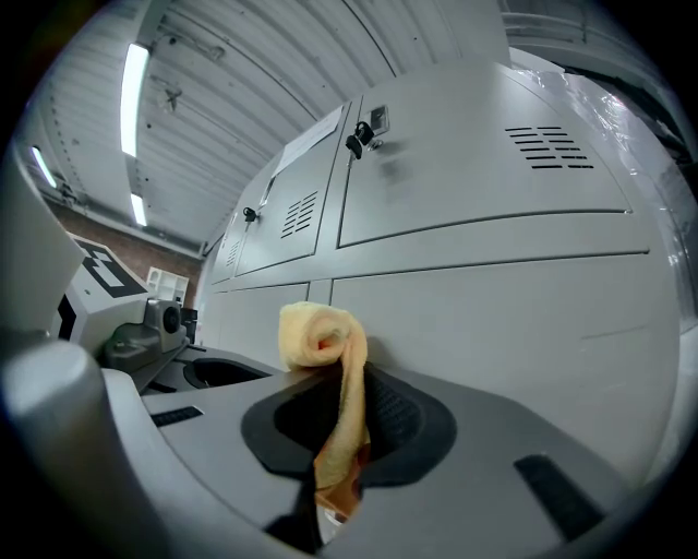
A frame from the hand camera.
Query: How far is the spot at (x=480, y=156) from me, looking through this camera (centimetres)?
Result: The spot at (x=480, y=156) sits about 9.5 centimetres away.
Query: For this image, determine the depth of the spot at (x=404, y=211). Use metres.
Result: Close to 0.124 metres.
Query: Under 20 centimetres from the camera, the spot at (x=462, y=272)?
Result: Yes.
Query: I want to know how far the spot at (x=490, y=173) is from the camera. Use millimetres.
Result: Close to 89 millimetres.
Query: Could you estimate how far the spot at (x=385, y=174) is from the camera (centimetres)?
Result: 14.7 centimetres.
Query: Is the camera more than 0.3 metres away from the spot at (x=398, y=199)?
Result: No.
